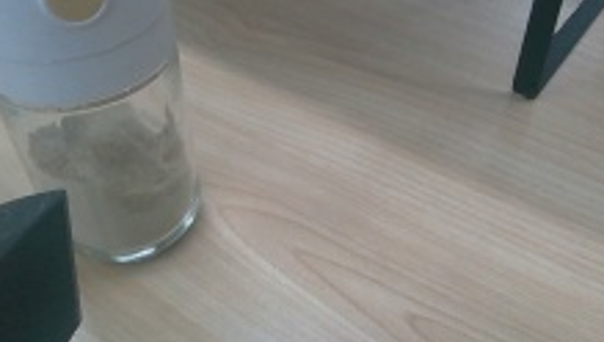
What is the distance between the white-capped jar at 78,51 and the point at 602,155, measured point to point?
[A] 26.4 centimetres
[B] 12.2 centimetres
[A]
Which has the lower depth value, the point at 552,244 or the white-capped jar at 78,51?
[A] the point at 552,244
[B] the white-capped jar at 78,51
[B]
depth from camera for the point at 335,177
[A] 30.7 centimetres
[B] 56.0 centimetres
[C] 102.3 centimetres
[A]
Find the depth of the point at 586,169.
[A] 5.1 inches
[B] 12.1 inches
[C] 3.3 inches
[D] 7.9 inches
[B]
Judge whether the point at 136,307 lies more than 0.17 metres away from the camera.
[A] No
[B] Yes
[B]
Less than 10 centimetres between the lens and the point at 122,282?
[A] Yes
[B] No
[B]
